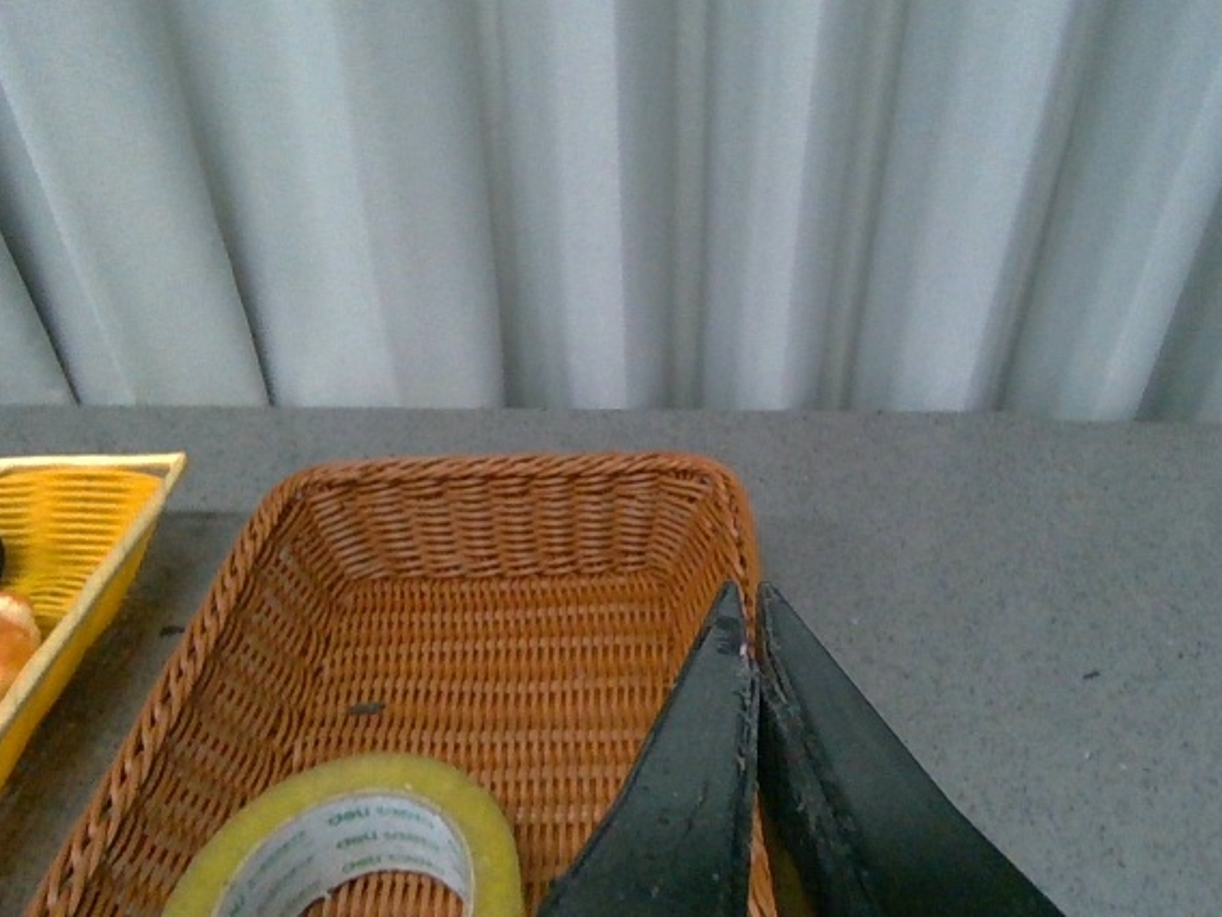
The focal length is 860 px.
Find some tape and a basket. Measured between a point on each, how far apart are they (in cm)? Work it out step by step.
Tape: pixel (349, 819), depth ≈ 30.5 cm
Basket: pixel (508, 605), depth ≈ 44.7 cm
Offset across the image ≈ 5.6 cm
Depth offset = 44.7 - 30.5 = 14.2 cm
Total distance = √(offset across the image² + depth offset²) = √(5.6² + 14.2²) = 15.3 cm
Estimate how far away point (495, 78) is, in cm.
53.9
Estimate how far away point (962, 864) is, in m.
0.060
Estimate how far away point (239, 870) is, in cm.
27.5
